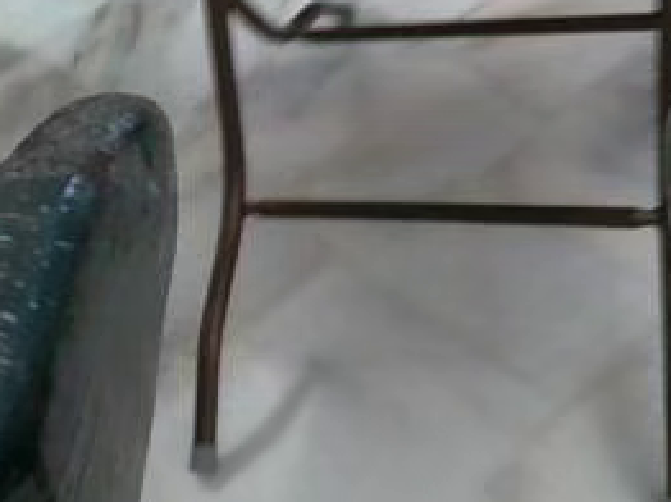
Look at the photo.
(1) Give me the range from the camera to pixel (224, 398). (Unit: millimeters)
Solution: 1077
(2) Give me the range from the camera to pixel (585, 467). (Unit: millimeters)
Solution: 927
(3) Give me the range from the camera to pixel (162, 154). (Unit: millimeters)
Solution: 94
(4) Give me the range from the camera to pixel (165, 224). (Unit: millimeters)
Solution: 91
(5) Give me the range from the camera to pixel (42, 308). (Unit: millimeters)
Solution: 62
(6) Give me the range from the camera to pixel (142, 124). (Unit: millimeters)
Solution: 87
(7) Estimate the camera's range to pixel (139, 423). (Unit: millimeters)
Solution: 76
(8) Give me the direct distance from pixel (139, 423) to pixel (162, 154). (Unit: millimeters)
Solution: 27
